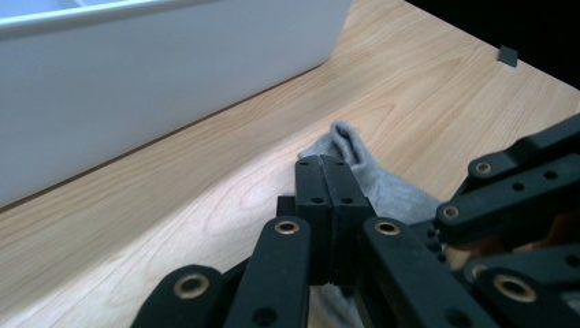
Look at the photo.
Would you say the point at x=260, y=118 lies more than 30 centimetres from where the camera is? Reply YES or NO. NO
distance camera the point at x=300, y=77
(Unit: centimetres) 23.5 centimetres
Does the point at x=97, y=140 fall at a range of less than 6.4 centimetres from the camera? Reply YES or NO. NO
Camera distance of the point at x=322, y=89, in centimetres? 23.0 centimetres
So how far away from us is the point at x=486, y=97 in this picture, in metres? 0.275 metres
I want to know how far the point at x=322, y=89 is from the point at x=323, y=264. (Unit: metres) 0.175 metres
